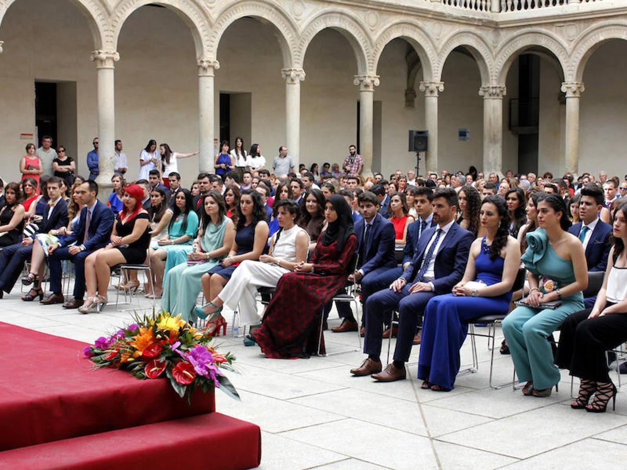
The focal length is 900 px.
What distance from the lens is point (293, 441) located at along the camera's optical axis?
5.16 m

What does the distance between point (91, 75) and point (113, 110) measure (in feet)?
11.1

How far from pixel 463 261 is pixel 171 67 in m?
16.0

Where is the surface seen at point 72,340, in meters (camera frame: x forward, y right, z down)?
(5.71, -1.52, 0.67)

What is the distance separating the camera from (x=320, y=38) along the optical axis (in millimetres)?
24484

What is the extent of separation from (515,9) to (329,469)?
20840 mm

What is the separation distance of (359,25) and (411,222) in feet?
39.4

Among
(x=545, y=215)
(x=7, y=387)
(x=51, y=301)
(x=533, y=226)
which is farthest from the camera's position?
(x=51, y=301)

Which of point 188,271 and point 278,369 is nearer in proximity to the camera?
point 278,369

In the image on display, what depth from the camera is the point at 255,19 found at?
72.3 ft

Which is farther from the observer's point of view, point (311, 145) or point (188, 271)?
point (311, 145)

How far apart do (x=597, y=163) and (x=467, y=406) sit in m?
22.1

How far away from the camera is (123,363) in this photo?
477 centimetres

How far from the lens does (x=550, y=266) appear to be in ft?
20.7

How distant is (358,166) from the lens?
21486 mm

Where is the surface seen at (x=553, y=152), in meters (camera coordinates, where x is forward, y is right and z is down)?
(27.56, 7.37, -2.55)

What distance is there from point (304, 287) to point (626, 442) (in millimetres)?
3228

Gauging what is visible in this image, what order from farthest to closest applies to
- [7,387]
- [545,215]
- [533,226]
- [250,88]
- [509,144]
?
[509,144], [250,88], [533,226], [545,215], [7,387]

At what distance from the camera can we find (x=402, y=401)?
610 centimetres

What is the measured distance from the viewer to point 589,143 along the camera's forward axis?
26.6 m

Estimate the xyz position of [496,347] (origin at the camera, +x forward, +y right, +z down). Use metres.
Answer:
(8.17, 1.67, 1.02)

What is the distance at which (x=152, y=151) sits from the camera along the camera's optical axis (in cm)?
1859

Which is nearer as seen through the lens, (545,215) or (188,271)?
(545,215)
